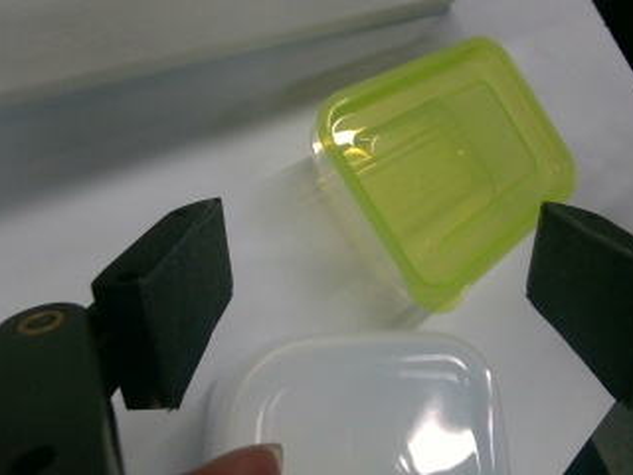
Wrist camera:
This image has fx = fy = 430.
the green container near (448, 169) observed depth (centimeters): 27.8
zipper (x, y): zipper not found
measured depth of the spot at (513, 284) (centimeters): 27.4
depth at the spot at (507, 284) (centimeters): 27.3
